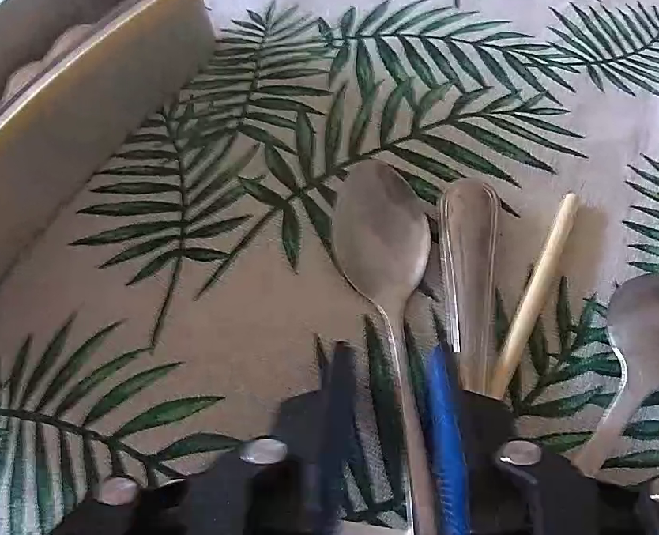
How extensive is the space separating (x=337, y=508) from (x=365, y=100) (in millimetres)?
153

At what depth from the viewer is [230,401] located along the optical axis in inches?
5.20

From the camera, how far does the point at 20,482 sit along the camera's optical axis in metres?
0.125

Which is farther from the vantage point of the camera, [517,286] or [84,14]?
[84,14]

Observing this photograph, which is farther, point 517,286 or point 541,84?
point 541,84

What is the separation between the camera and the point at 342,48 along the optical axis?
0.206 meters

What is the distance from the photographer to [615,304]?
12.6 centimetres

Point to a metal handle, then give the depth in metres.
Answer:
[470,245], 0.139 metres

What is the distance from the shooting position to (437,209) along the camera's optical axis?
0.154m

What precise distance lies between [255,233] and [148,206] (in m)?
0.046

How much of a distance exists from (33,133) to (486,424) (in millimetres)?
172

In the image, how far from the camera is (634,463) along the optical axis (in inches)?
4.16

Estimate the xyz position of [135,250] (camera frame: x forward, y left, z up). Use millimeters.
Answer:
(163, 69, 5)

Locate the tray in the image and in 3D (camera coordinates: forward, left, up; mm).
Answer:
(63, 150), at (167, 106, 43)

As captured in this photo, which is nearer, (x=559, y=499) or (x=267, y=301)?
(x=559, y=499)

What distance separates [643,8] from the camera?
20.9 centimetres

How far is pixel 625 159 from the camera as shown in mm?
156

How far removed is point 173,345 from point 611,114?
0.185 m

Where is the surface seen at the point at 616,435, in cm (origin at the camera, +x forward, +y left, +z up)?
(10.5, -7.3, -4.5)

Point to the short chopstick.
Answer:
[541, 276]
